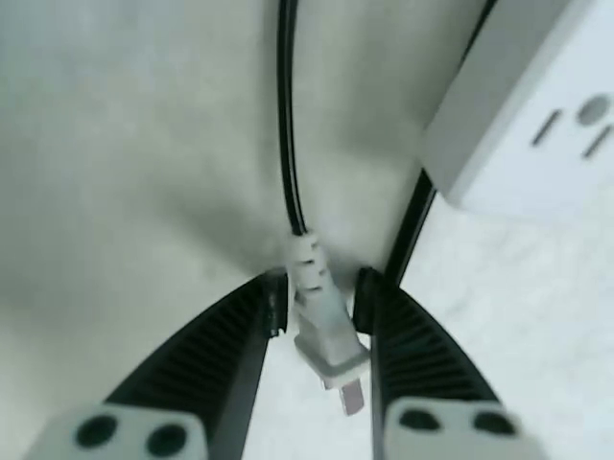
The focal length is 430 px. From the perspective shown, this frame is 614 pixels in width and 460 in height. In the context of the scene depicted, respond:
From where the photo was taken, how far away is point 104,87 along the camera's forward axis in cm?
10.2

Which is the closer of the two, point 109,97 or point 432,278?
point 109,97

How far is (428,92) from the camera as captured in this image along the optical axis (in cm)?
10.1

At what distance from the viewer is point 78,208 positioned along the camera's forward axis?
0.12 metres

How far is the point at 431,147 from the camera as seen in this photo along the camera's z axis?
0.10m

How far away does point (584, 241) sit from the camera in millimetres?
118

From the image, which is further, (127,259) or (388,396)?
(127,259)

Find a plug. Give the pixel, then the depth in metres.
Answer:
(325, 331), 0.118 metres

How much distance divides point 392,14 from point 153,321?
0.11 meters

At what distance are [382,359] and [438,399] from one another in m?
0.01

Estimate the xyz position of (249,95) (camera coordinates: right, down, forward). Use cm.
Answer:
(-1.2, -3.0, 10.2)

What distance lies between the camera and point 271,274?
4.77 inches

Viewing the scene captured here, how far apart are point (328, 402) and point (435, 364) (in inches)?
2.63

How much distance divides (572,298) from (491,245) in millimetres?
32

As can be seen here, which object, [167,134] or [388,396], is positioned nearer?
[388,396]

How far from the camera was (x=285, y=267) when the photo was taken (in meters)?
0.12

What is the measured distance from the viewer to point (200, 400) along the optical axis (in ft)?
0.27

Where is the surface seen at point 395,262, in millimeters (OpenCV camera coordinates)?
(26, 11, 121)
